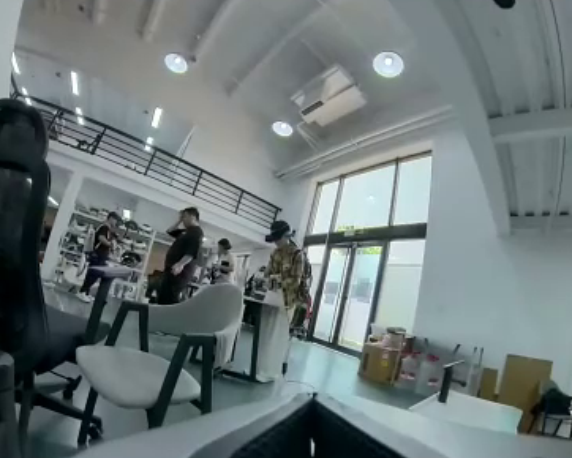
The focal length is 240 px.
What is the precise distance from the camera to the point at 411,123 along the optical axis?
4095mm

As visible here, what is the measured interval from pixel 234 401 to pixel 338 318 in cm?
350.5

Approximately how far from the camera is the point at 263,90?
214.45 inches

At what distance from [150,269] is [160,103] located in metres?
3.684

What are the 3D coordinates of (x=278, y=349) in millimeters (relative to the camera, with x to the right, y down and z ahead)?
(-81, 1082, 1966)

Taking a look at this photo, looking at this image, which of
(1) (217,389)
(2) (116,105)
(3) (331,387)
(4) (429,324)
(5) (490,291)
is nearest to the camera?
(1) (217,389)

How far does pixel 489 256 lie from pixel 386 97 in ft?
12.185

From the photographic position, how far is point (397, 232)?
423.3 cm

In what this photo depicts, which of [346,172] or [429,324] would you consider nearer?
[429,324]

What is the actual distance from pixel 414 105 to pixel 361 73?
1212 millimetres

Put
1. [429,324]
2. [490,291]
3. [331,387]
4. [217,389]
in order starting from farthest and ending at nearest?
[429,324] > [490,291] > [331,387] > [217,389]

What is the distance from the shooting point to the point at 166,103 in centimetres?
509.5

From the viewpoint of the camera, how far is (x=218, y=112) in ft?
18.791

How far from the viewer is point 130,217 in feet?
16.010

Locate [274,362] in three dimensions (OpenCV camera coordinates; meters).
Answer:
(-0.127, 1.195, 1.931)

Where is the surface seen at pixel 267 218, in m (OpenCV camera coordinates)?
(-0.497, -0.286, 6.597)

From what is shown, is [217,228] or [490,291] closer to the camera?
[490,291]

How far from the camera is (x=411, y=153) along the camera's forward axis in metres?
4.578

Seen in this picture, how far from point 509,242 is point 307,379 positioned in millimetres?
3349

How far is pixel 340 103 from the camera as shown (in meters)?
4.738

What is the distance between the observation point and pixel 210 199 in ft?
18.749

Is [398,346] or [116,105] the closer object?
[398,346]

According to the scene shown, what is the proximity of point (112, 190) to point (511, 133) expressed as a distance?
6.198 metres
